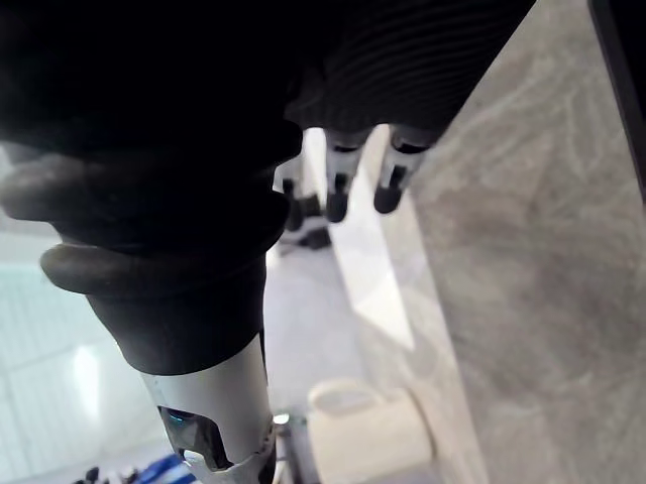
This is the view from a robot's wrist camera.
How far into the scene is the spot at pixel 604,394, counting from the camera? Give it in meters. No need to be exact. 0.21 m
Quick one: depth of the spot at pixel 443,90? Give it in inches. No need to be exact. 3 in
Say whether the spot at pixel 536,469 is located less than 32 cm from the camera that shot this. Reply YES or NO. YES
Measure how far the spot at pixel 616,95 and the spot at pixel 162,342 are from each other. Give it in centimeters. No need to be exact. 30 cm
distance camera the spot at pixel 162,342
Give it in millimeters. 56 mm
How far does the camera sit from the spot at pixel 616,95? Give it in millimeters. 202 mm
